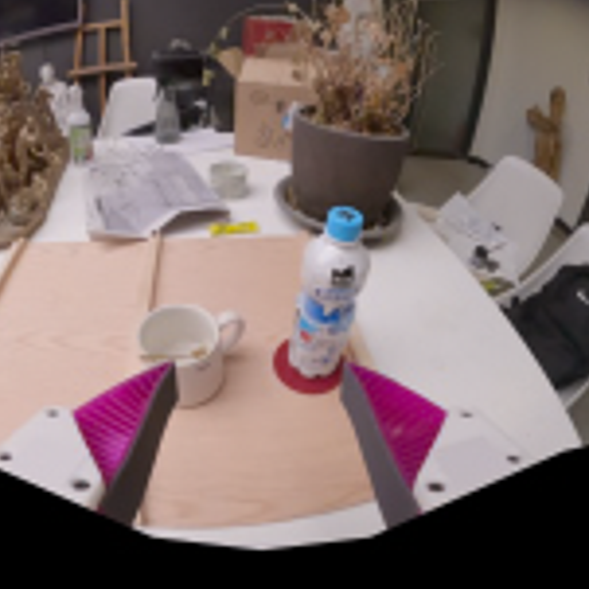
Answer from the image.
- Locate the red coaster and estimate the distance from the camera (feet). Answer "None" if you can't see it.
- (306, 384), 1.3 ft
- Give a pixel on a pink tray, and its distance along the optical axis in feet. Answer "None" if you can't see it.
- None
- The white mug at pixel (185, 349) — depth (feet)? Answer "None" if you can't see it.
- approximately 1.3 ft
